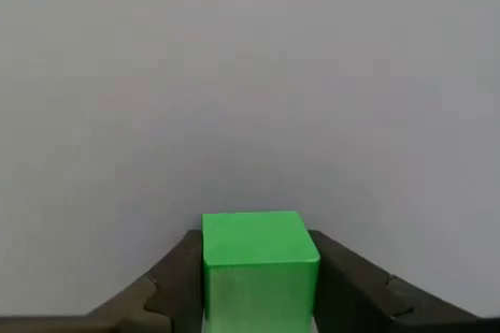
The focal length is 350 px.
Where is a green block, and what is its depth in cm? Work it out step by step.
Pixel: (259, 265)
Edge pixels: (205, 294), (314, 294)
Size in pixels = 314 - 205 = 109 px
Actual size ~ 2.9 cm
Depth = focal length * actual size / size in pixels = 350 * 2.9 / 109 = 9.3 cm
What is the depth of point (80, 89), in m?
0.107
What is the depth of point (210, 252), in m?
0.090
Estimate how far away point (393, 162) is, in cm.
11.6
